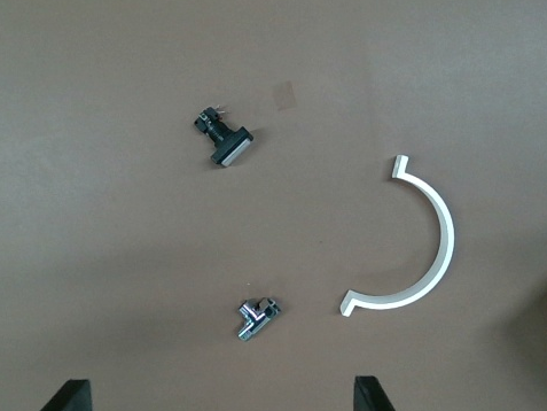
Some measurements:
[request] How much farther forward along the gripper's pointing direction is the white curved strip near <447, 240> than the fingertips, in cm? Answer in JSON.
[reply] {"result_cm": 34.1}
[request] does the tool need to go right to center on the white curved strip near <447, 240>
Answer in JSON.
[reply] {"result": true}
